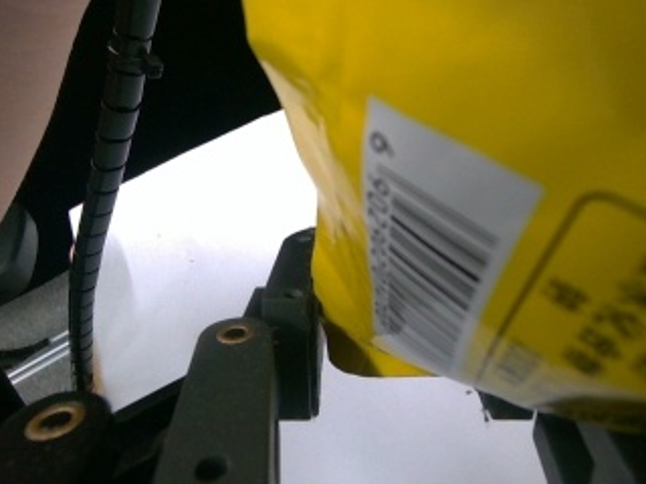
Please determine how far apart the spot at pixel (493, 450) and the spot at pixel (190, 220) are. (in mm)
244 mm

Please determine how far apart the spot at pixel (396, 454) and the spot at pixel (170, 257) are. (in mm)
195 mm

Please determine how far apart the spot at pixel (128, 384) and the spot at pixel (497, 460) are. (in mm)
189 mm

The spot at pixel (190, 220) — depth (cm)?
32.4 cm

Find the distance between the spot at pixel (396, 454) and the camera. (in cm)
18.4 cm

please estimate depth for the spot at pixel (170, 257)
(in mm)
302 mm

